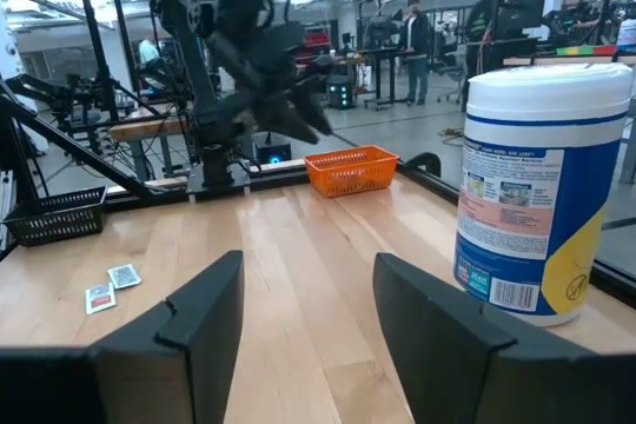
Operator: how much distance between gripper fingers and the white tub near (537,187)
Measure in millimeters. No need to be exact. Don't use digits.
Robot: Two hundred sixty-six millimetres.
